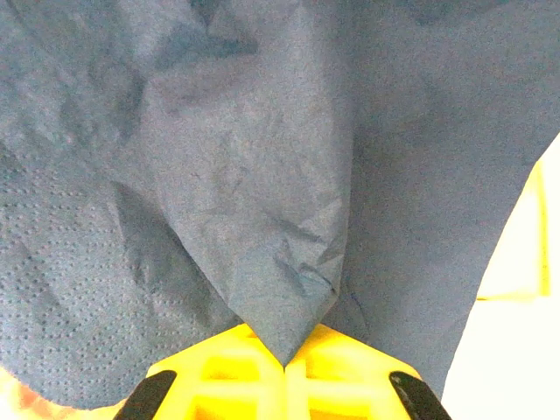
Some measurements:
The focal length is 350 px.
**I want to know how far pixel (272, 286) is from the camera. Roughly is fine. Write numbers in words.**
Eighty-four millimetres.

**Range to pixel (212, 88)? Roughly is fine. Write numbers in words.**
One hundred forty-six millimetres.

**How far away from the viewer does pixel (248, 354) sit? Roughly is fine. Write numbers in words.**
Seventy-one millimetres.

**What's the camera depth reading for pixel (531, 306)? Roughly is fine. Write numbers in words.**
Three hundred fifteen millimetres.

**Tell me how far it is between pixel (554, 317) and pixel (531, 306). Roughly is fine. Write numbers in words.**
Eighteen millimetres.

